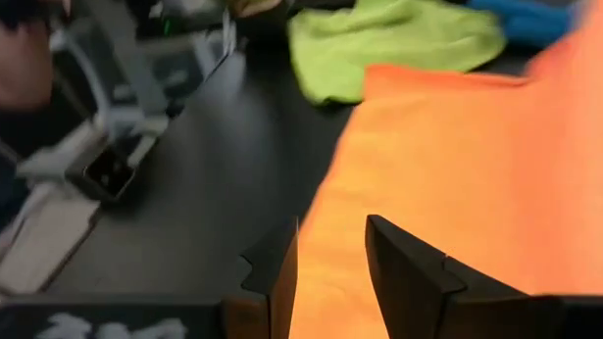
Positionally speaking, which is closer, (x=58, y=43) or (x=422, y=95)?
(x=422, y=95)

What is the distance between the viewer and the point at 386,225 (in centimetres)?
9.5

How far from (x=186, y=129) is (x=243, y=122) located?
0.072 meters

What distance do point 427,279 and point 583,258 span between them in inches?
7.29

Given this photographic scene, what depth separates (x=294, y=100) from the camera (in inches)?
14.75

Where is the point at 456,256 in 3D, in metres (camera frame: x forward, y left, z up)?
(0.199, -0.098, -0.055)

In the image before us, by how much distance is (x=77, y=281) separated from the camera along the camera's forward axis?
0.253 meters

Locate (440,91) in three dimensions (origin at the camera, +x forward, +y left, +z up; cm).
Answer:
(32.3, -14.1, 7.9)

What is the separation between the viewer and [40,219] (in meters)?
0.316

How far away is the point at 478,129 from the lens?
0.276m

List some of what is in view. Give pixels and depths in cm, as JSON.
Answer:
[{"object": "orange towel", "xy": [456, 163], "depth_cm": 25.4}, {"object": "lime green towel", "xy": [397, 40], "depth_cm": 40.5}]

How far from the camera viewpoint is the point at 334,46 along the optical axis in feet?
1.432

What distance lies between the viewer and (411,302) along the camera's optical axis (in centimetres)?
7.1

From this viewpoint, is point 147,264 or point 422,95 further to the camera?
point 422,95

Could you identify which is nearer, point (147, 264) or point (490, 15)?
point (147, 264)

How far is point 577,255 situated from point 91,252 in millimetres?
356

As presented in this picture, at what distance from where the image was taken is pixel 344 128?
0.318 metres

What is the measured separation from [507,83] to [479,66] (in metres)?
0.047
